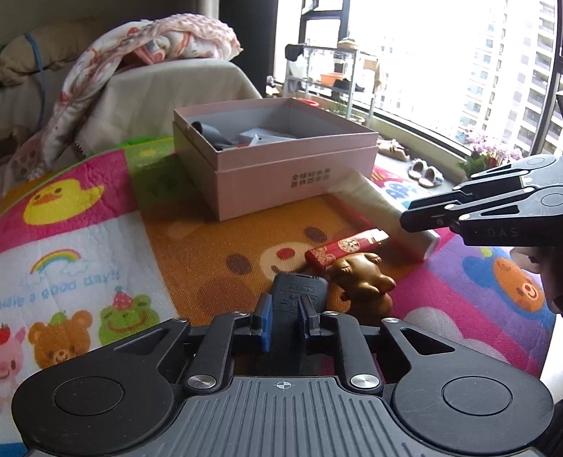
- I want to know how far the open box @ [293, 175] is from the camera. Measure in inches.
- 10 inches
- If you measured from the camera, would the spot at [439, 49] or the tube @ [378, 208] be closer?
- The tube @ [378, 208]
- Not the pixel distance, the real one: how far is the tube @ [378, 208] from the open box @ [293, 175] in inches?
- 3 inches
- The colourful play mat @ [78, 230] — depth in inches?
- 9 inches
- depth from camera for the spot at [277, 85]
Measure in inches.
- 124 inches
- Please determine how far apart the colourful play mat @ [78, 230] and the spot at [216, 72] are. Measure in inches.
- 14 inches
